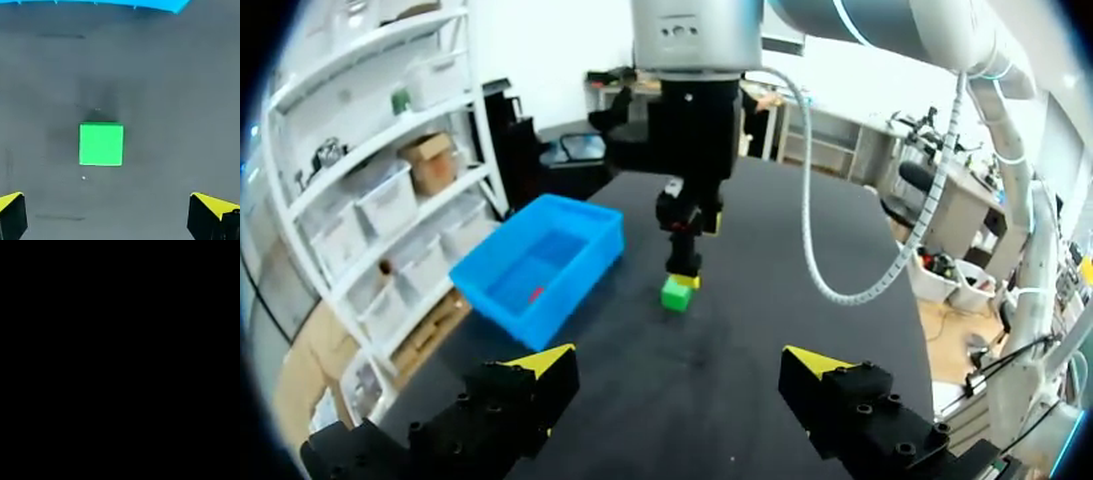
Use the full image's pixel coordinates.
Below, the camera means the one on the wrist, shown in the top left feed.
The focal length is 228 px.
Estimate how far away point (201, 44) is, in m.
0.186
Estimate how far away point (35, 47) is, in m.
0.175
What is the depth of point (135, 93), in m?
0.184
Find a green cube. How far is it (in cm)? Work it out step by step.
Pixel: (102, 144)
Edge pixels: (78, 144), (123, 144)
Size in pixels = 123 - 78 = 45 px
True size ≈ 3.1 cm
Depth = focal length * true size / size in pixels = 228 * 3.1 / 45 = 15.7 cm
